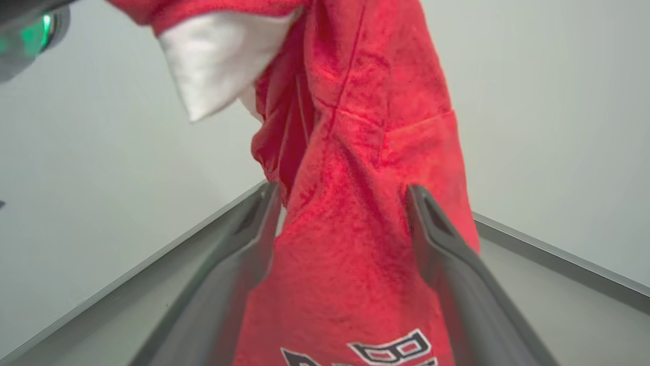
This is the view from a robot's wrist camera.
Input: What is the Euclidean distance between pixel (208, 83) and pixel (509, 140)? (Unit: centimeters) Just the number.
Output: 55.3
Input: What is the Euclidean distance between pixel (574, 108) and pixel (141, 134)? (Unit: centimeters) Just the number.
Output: 65.0
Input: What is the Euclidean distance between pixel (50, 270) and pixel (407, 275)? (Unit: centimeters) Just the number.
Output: 57.1
